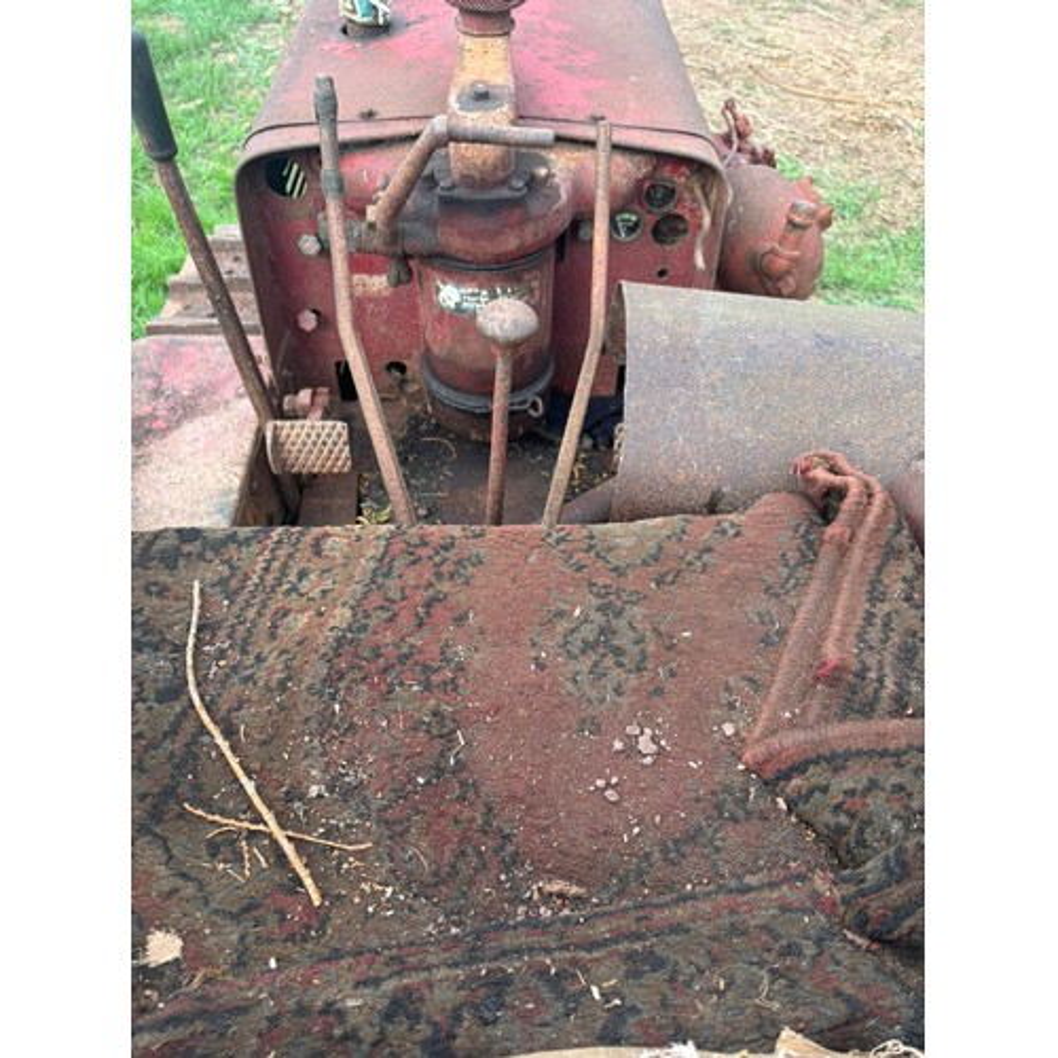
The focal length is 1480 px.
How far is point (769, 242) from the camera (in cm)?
187.3
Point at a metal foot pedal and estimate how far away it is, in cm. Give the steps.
Location: (307, 447)
Edges: (265, 443), (352, 451)
Size in pixels = √((352 − 265)² + (451 − 443)²) = 87 px
True size ≈ 10.0 cm
Depth = focal length × true size / size in pixels = 1480 × 10.0 / 87 = 170.1 cm
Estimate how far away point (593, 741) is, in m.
1.325
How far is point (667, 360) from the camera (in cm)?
155.1
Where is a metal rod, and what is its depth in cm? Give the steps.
Location: (199, 246)
Edges: (132, 39), (297, 513)
Size in pixels = √((297 − 132)² + (513 − 39)²) = 502 px
True size ≈ 50.1 cm
Depth = focal length × true size / size in pixels = 1480 × 50.1 / 502 = 147.7 cm
